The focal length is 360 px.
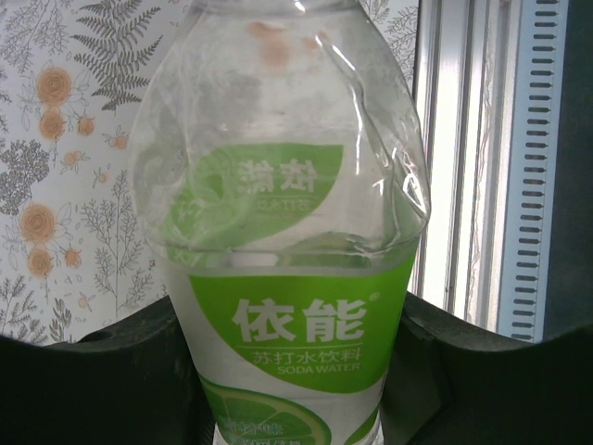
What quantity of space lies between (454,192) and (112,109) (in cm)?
35.3

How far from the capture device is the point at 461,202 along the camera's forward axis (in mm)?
339

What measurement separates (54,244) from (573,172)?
51.8 centimetres

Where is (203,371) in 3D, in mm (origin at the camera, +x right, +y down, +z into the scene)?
(-22, 36, 87)

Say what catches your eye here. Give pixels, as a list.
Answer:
- green-labelled bottle (296,324)

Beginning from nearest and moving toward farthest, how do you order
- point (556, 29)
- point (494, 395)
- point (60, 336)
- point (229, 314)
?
point (494, 395) → point (229, 314) → point (556, 29) → point (60, 336)

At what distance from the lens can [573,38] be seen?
32.8 centimetres

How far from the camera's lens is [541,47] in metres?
0.331

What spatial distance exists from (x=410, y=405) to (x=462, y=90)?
1.098 ft

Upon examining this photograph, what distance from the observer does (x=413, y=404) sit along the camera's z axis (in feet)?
0.252

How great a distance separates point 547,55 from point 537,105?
4.6 cm

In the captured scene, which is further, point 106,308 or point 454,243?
point 106,308

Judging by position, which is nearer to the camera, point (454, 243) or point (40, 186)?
point (454, 243)

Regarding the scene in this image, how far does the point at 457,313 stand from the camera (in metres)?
0.340

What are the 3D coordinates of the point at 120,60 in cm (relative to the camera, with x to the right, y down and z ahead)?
(-17.9, -16.9, 37.5)

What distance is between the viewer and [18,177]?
0.388 metres

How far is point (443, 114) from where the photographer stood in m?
0.340

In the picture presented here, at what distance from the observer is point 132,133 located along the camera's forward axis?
37.2 cm
